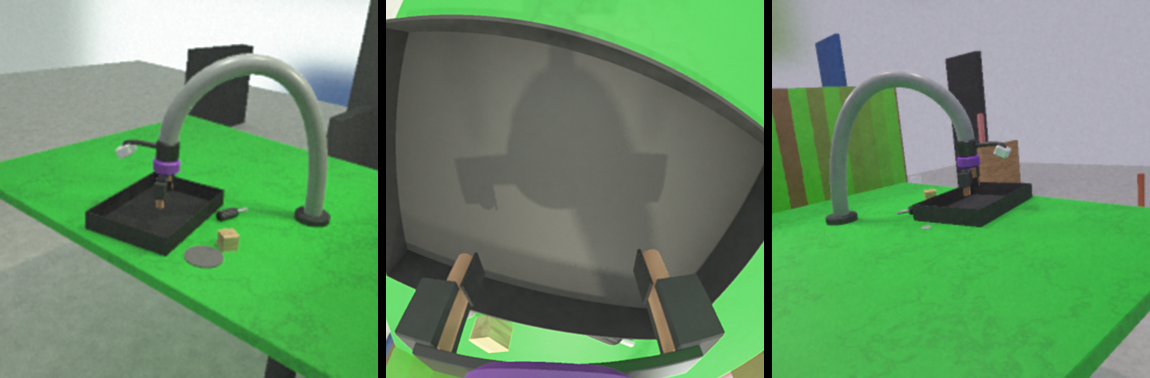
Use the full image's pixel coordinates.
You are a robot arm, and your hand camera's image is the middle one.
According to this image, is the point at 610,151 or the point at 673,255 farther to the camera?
the point at 673,255

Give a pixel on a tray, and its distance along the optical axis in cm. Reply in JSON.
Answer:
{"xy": [556, 169], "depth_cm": 15.3}

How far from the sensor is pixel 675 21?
0.110 m

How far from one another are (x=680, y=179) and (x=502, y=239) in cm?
15.1

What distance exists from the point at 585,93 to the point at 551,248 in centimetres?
12.4

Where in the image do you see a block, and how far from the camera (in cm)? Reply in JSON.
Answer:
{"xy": [491, 334], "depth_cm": 20.9}

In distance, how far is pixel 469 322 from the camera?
9.83 inches

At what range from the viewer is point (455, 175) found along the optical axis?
0.154 meters

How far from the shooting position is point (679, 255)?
0.188 metres

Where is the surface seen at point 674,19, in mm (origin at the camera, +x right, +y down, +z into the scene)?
(66, -114, 110)

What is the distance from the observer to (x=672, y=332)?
0.240 ft

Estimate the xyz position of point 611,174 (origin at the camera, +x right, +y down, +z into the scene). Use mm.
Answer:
(25, -10, 155)

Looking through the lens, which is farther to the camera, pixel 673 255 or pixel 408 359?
pixel 408 359

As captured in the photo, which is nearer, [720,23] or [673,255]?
[720,23]

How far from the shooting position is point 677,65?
124mm

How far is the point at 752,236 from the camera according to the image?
0.474ft

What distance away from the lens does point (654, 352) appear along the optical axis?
0.292 meters

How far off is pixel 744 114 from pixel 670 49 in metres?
0.063

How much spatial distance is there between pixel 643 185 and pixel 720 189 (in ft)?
0.231
